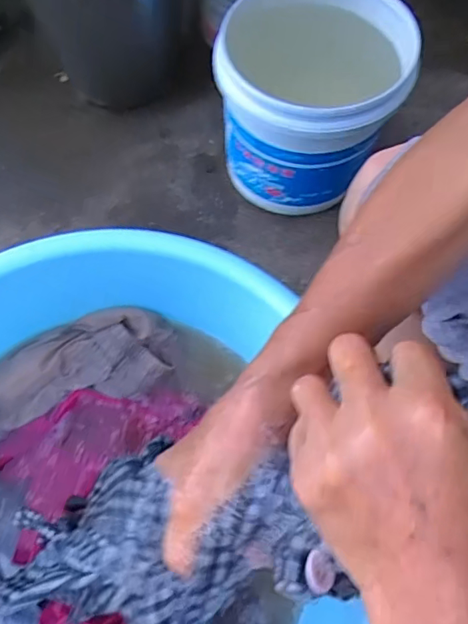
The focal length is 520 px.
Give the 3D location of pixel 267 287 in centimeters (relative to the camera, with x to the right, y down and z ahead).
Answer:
(3.8, -2.8, 59.5)

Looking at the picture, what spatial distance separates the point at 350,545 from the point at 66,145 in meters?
0.815

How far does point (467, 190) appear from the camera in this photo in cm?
26.6

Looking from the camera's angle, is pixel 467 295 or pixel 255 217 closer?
pixel 467 295

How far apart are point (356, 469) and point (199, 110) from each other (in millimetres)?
832

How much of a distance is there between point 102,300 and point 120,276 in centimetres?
5.5

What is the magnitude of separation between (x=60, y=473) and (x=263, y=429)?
417 mm

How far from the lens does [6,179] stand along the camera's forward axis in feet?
2.772

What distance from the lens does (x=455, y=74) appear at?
99.4 centimetres

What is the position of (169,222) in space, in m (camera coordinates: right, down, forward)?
(-0.107, -0.149, 0.851)

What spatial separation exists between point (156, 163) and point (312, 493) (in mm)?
751

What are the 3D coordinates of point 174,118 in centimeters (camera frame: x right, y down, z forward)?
(-11.0, -35.6, 92.6)

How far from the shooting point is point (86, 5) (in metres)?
0.686

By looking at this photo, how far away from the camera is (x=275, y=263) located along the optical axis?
0.841 meters

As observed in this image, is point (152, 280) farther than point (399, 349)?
Yes

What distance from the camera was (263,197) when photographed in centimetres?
84.9

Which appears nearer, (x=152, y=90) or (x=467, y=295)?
(x=467, y=295)

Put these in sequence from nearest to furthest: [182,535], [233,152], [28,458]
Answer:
[182,535], [28,458], [233,152]

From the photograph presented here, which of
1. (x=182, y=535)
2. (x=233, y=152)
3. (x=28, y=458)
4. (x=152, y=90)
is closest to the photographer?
(x=182, y=535)

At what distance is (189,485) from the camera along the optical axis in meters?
0.305

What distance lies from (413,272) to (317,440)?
106 mm

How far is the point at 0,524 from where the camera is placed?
0.601 m

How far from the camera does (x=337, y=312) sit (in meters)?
0.295
